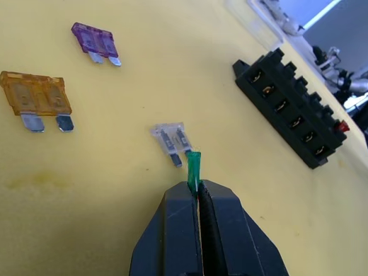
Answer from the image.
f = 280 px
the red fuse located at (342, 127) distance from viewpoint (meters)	0.214
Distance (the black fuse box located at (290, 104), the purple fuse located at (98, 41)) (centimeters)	15.0
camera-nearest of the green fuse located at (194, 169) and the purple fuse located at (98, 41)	green fuse
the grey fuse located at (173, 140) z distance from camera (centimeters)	12.5
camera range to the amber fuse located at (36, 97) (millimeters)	94
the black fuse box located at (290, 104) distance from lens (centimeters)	21.2
